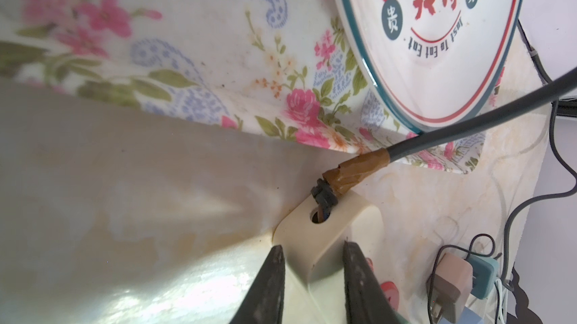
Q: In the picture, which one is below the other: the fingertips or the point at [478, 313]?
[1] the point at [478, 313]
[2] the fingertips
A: 1
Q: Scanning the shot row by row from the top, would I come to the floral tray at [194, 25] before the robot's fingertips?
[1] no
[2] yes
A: 2
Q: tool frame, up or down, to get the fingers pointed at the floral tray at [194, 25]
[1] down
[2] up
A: 2
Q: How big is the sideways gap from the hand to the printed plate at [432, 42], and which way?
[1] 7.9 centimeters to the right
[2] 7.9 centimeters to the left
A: 1
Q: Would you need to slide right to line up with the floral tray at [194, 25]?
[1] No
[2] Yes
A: 1
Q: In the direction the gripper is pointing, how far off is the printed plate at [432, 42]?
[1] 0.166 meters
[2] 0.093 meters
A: 2
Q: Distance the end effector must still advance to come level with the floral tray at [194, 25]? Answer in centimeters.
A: 1.6 centimeters
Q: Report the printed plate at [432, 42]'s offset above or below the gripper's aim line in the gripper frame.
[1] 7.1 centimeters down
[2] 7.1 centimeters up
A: 2
